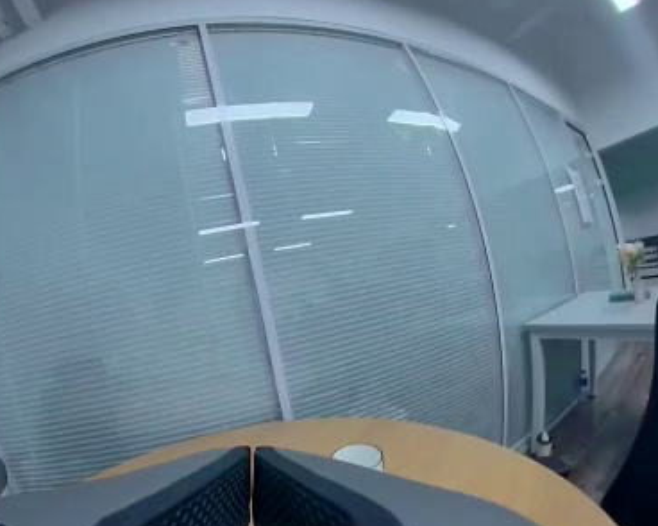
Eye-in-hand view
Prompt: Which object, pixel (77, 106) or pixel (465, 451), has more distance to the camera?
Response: pixel (77, 106)

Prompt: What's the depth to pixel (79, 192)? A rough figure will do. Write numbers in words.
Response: twenty-five inches

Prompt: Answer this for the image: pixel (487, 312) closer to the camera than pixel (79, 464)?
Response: no

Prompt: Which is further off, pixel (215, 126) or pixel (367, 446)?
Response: pixel (215, 126)

